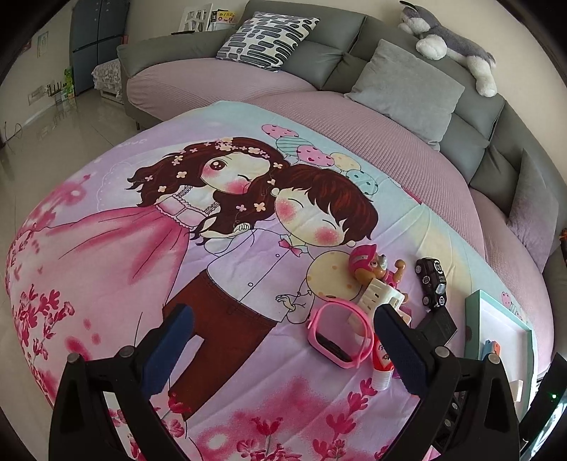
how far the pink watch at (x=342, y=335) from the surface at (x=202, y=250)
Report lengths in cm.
approximately 15.3 cm

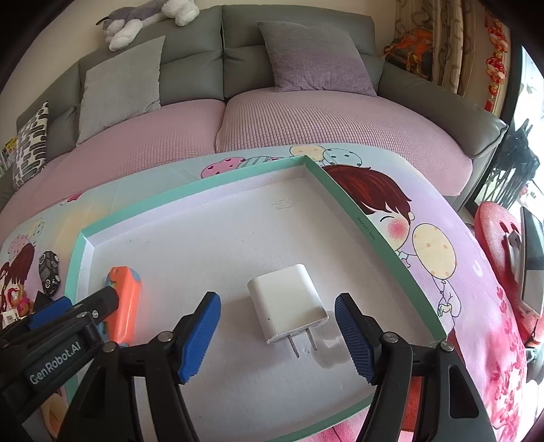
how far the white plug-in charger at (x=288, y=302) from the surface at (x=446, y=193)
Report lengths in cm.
approximately 68.5 cm

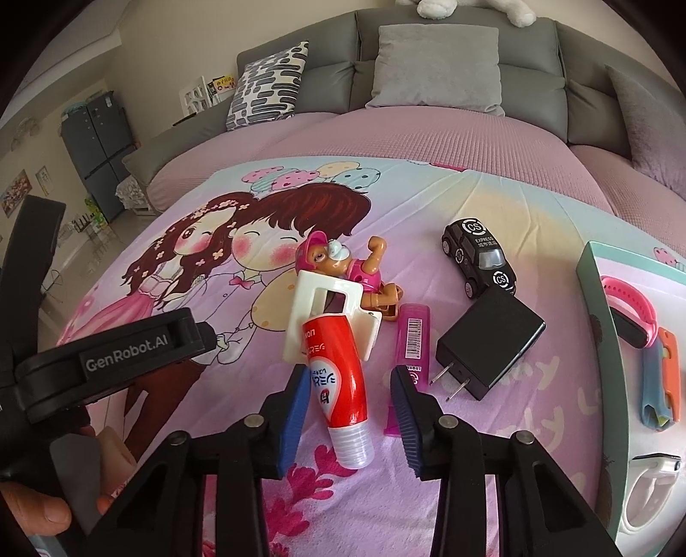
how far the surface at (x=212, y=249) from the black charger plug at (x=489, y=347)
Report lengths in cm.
approximately 26.5 cm

